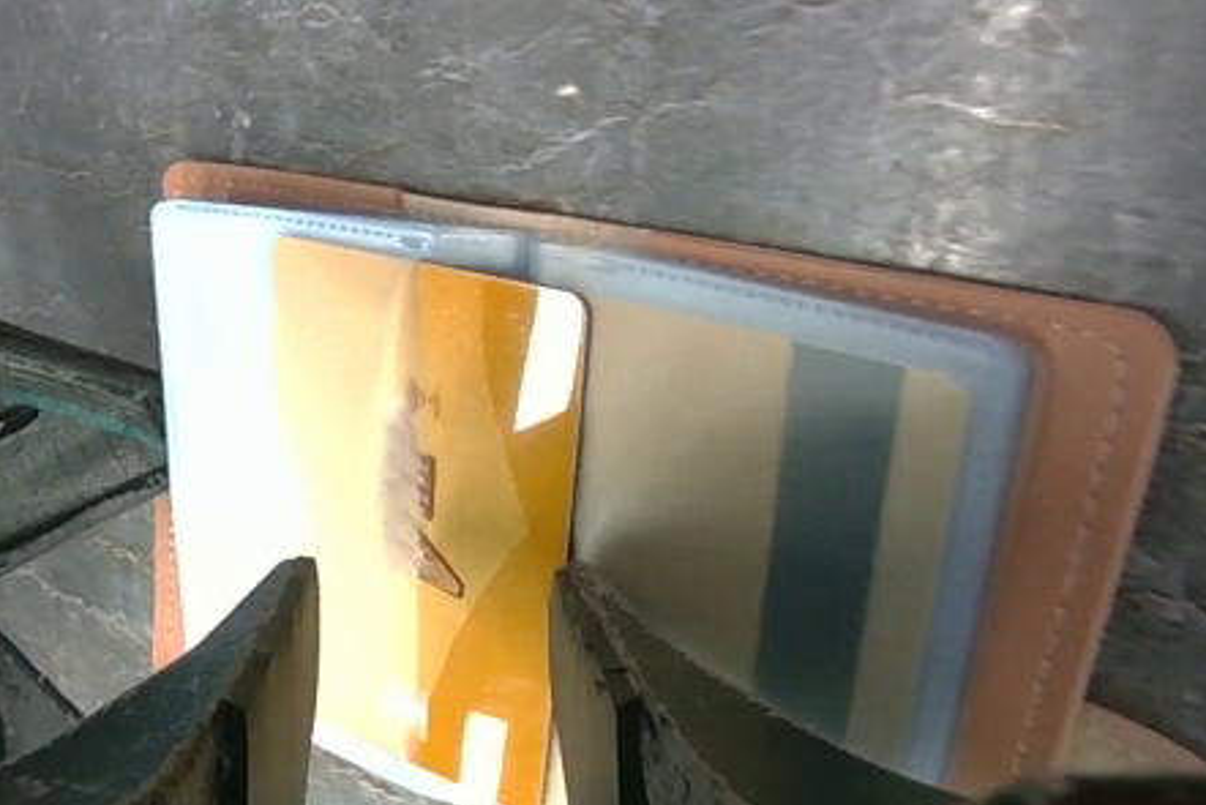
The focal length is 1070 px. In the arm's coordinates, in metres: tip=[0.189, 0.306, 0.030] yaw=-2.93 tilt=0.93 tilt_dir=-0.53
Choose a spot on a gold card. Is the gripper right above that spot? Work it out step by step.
Gold card: at (432, 380)
Spot straight below the gripper: (488, 561)
Offset right in the picture ≈ -0.010 m
Offset up in the picture ≈ 0.026 m
Picture right, in the arm's axes = (cos(yaw), sin(yaw)) = (cos(-2.93), sin(-2.93)) = (-0.978, -0.210)
Picture up, in the arm's axes = (-sin(yaw), cos(yaw)) = (0.210, -0.978)
Move = offset right * picture right + offset up * picture up = -0.010 * (-0.978, -0.210) + 0.026 * (0.210, -0.978) = (0.015, -0.023) m
Goal = tip + move = (0.189, 0.306) + (0.015, -0.023) = (0.204, 0.283) m
Distance to move = sqrt(0.015^2 + (-0.023)^2) = 0.027 m
Lined up (within 0.02 m)? 0.027 >= 0.02, so no
